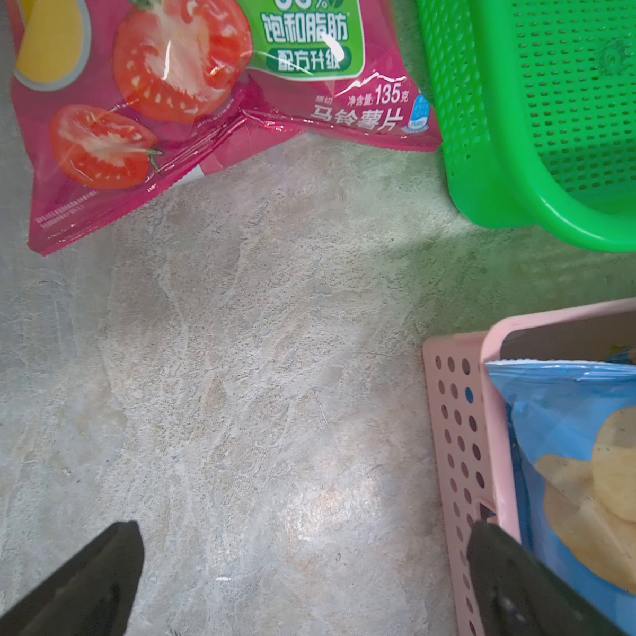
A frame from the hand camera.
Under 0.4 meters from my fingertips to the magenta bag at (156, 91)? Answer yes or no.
Yes.

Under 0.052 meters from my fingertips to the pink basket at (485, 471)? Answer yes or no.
No.

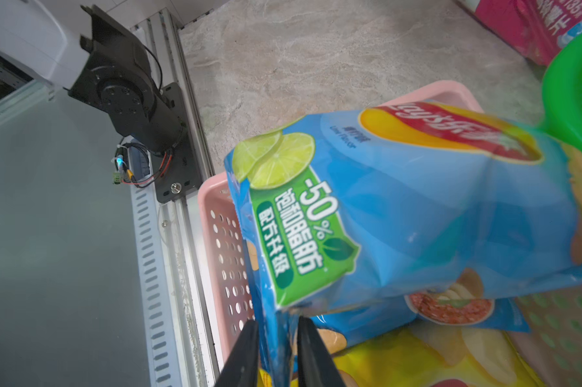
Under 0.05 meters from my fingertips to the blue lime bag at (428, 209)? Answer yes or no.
No.

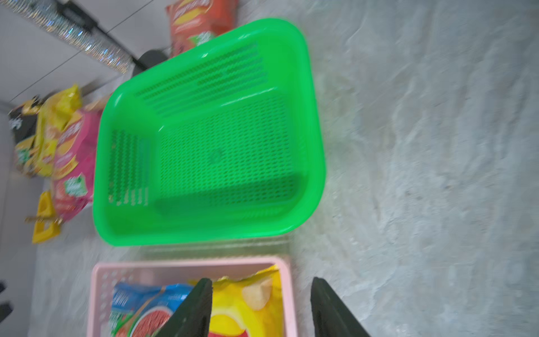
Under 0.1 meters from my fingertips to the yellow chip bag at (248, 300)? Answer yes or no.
No.

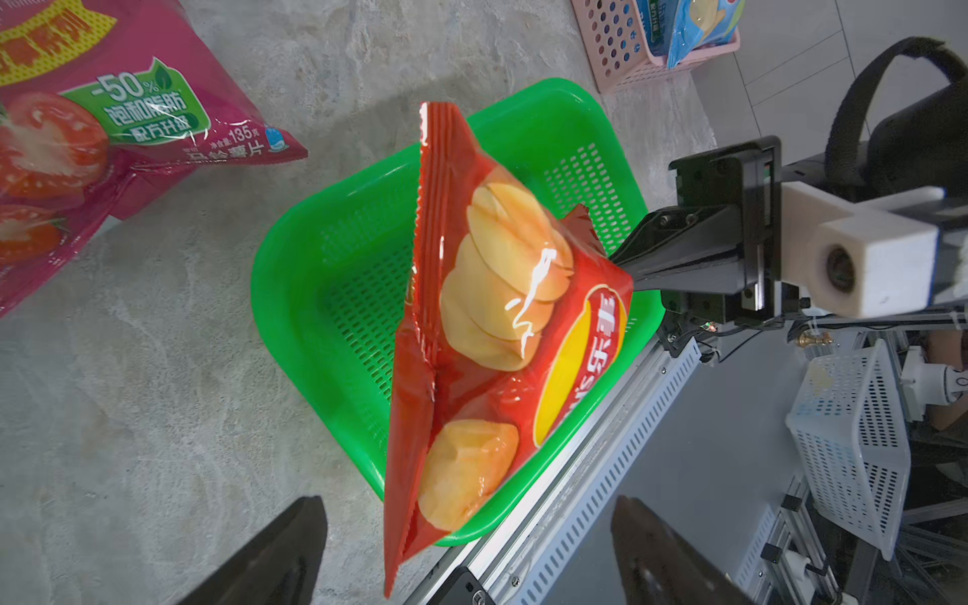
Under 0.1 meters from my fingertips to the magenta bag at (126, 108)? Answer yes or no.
No.

